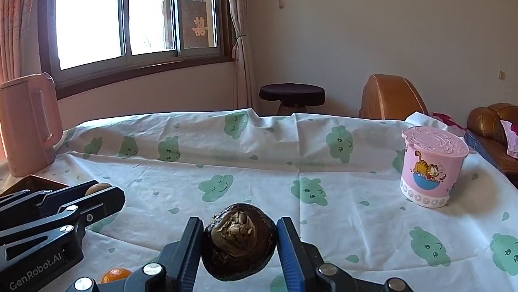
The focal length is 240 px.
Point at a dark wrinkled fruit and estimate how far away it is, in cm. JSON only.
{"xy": [238, 244], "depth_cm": 10.2}
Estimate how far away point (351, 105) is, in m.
2.16
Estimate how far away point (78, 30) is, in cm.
100.8
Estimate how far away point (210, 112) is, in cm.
43.5
